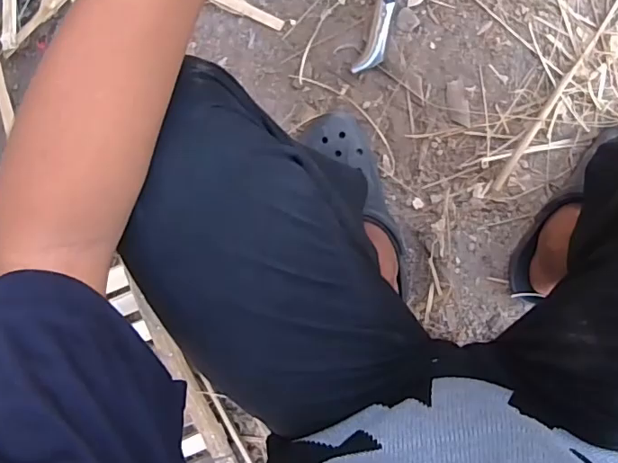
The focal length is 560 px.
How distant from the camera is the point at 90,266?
0.263 metres

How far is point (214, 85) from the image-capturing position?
0.303m

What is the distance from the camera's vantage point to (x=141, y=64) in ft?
0.720

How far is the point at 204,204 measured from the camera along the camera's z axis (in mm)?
292

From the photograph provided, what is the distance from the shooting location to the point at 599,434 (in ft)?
1.195

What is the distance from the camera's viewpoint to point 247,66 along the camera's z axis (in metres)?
0.759

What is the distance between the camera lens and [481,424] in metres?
0.352

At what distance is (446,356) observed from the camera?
1.619 ft

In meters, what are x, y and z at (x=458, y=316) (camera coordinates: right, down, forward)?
(0.197, 0.116, 0.715)

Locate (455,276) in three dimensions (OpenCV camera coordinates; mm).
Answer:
(192, 62, 713)

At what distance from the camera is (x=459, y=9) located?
2.208 feet
